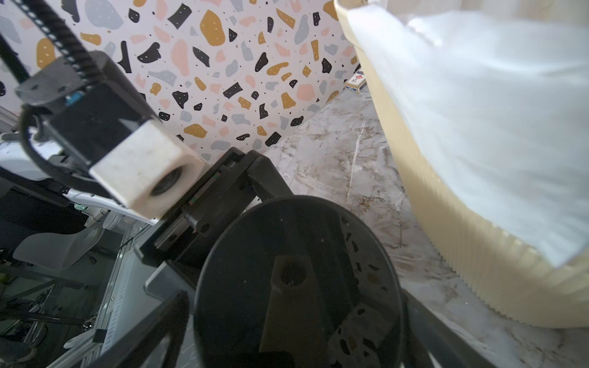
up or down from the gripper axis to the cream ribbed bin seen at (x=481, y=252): down
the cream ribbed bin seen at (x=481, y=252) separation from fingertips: 15.5 cm
